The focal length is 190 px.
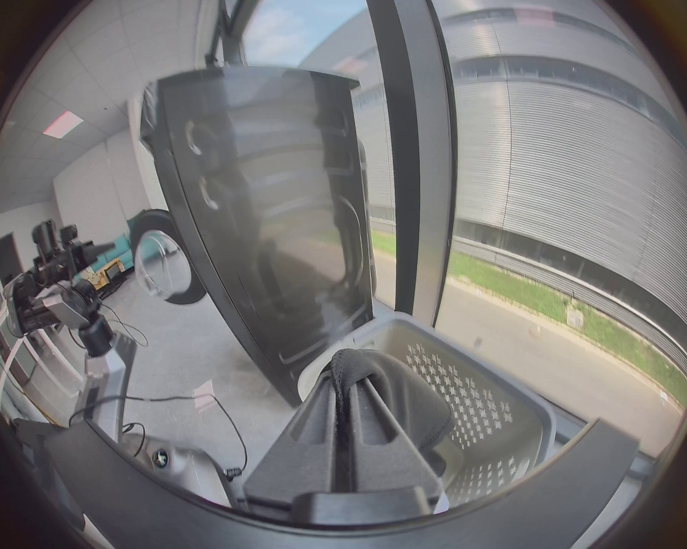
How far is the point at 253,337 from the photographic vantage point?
0.356m

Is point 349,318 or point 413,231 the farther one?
point 349,318

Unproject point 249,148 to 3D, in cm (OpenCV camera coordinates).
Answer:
(-14.9, -20.2, 24.3)

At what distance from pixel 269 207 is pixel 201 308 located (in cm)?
123.7

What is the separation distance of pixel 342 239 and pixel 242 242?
23.2cm

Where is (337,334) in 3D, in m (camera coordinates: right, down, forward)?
(-0.017, 0.179, 0.542)

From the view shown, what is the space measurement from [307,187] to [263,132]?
0.421 feet

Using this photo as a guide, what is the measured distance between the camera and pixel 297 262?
0.376 metres

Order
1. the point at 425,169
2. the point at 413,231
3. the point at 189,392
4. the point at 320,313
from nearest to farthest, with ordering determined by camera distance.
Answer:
the point at 425,169 < the point at 413,231 < the point at 320,313 < the point at 189,392

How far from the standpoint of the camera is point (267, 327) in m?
0.373

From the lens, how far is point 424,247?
16.05 inches

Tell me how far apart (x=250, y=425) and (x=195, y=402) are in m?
0.298

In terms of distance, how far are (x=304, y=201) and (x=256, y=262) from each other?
0.149 metres

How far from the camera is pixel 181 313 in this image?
1.089m

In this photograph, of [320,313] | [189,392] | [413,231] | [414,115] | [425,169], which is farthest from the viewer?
[189,392]

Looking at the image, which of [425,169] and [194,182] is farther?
[425,169]

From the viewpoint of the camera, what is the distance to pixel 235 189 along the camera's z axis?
0.254 m

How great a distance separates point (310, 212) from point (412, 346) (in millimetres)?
359

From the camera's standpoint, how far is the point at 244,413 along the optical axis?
1.691 ft

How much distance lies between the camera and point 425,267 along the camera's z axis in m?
0.444

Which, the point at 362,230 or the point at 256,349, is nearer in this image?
the point at 256,349

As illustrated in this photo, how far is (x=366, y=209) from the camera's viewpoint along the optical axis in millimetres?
463

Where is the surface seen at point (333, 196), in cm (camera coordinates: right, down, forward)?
(-2.0, -16.8, 38.4)
